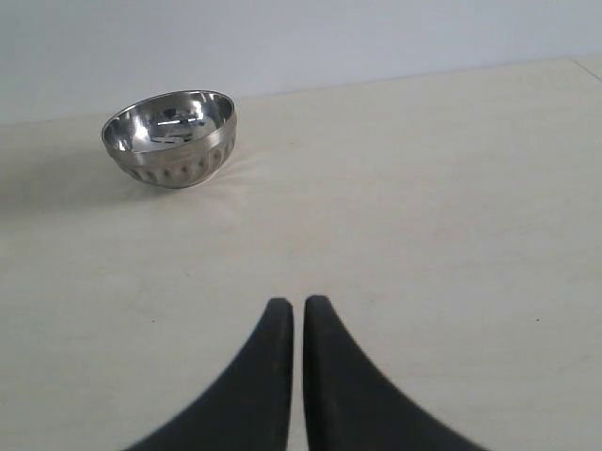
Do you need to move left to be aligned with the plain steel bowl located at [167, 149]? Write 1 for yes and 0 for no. 1
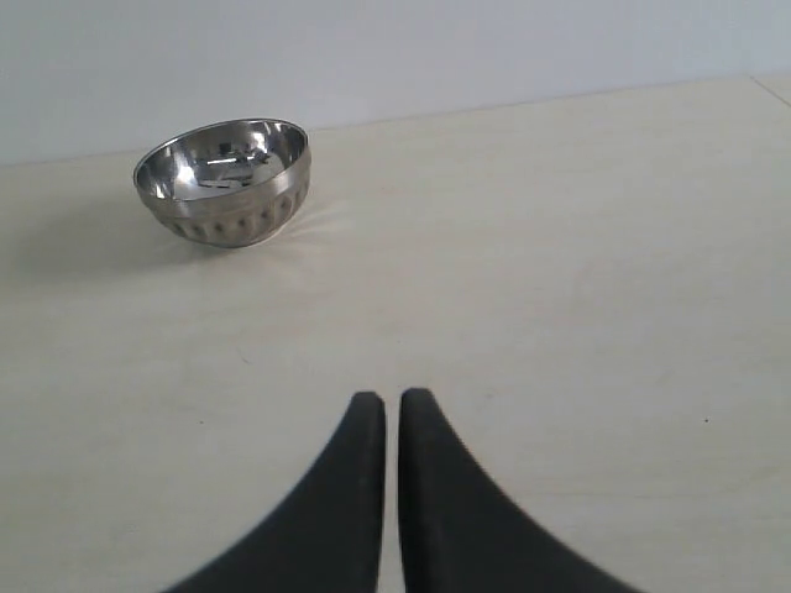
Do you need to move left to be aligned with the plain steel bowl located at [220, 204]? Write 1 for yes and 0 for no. 1
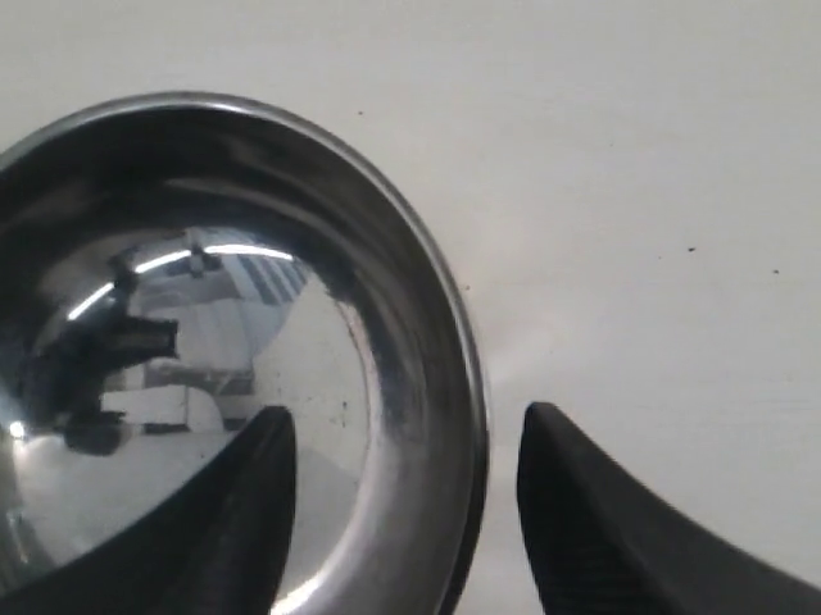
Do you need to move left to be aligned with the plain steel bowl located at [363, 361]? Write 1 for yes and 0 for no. 1
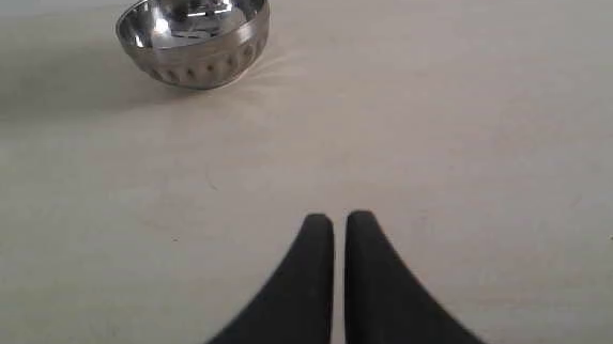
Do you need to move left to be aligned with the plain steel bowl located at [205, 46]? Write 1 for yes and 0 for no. 1
